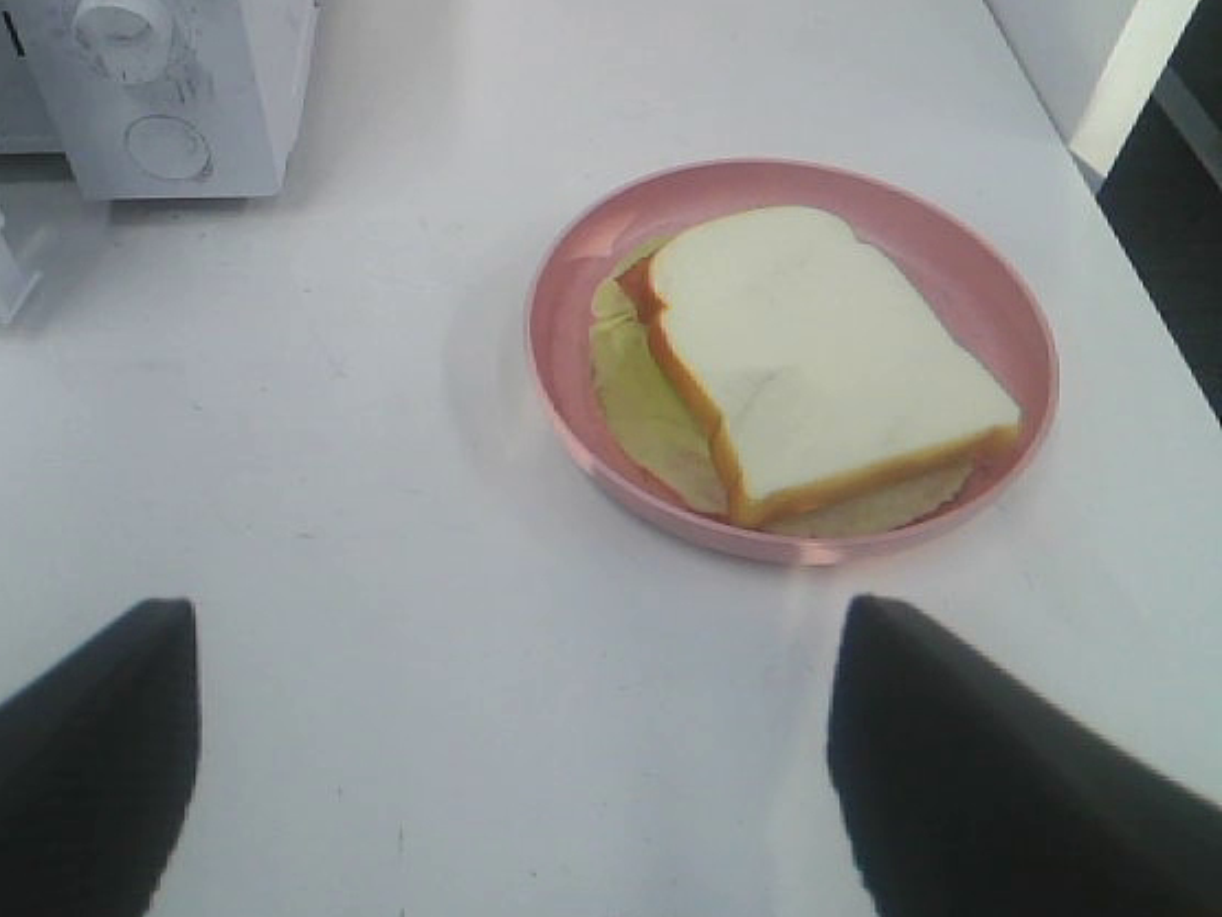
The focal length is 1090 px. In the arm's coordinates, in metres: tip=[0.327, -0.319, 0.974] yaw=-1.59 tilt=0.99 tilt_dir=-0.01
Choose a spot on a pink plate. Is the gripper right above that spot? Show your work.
Pink plate: at (572, 258)
Spot straight below the gripper: below the picture
Offset right in the picture ≈ 0.028 m
Offset up in the picture ≈ 0.287 m
Picture right, in the arm's axes = (cos(yaw), sin(yaw)) = (cos(-1.59), sin(-1.59)) = (-0.019, -1.000)
Picture up, in the arm's axes = (-sin(yaw), cos(yaw)) = (1.000, -0.019)
Move = offset right * picture right + offset up * picture up = 0.028 * (-0.019, -1.000) + 0.287 * (1.000, -0.019) = (0.286, -0.033) m
New position = tip + move = (0.327, -0.319) + (0.286, -0.033) = (0.613, -0.352) m
Length of the move = sqrt(0.286^2 + (-0.033)^2) = 0.288 m
Lined up (within 0.02 m)? 0.288 >= 0.02, so no
